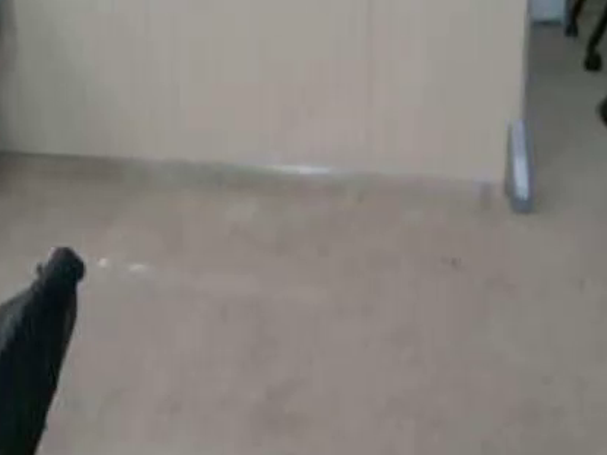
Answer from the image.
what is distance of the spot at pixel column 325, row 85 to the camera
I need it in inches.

around 59 in

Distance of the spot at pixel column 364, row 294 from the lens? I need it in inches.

around 44 in

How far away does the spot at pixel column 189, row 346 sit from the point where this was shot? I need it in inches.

around 40 in

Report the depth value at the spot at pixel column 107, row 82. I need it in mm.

around 1580 mm

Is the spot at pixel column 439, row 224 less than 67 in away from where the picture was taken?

yes

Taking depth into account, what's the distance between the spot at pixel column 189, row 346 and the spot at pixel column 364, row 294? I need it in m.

around 0.28 m

